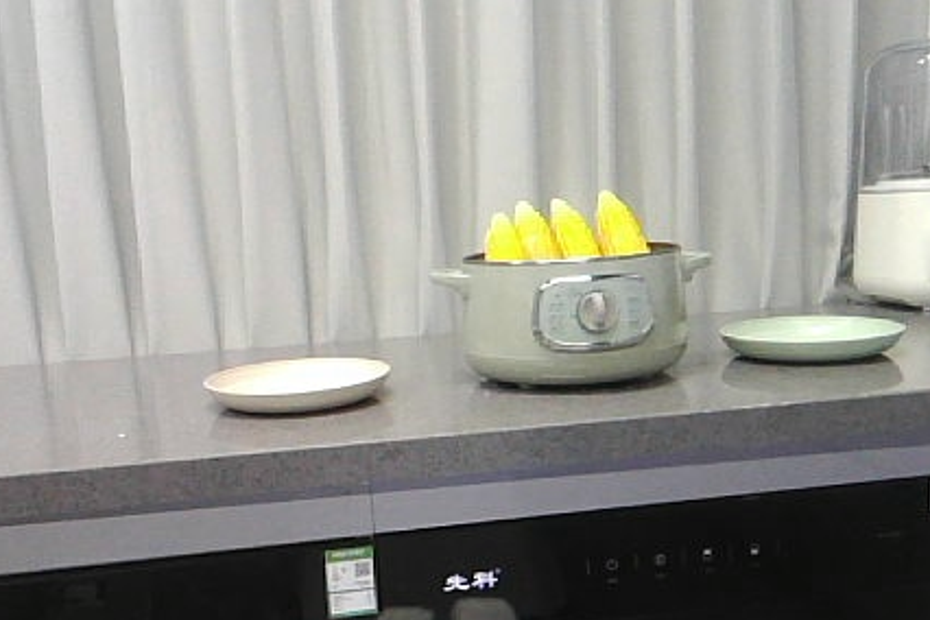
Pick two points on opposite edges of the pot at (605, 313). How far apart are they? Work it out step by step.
True size ≈ 23.4 cm
Edges: (464, 323), (684, 309)
Size in the image = √((684 - 464)² + (323 - 309)²) = 220 px
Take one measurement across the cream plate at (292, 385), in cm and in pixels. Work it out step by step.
True size ≈ 18.4 cm
Edges: (211, 391), (385, 379)
Size in the image = √((385 - 211)² + (391 - 379)²) = 174 px
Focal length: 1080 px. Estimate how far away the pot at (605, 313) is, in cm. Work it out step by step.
Distance = focal length × true size / size in the image = 1080 × 23.4 / 220 = 114.9 cm
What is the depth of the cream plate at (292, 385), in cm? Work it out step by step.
Distance = focal length × true size / size in the image = 1080 × 18.4 / 174 = 114.2 cm
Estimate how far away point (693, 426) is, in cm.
98.5
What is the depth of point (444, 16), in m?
1.490
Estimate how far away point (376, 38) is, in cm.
149.2
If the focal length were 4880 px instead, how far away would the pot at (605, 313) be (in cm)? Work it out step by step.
Distance = focal length × true size / size in the image = 4880 × 23.4 / 220 = 519.1 cm
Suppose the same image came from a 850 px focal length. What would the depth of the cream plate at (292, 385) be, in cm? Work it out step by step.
Distance = focal length × true size / size in the image = 850 × 18.4 / 174 = 89.9 cm
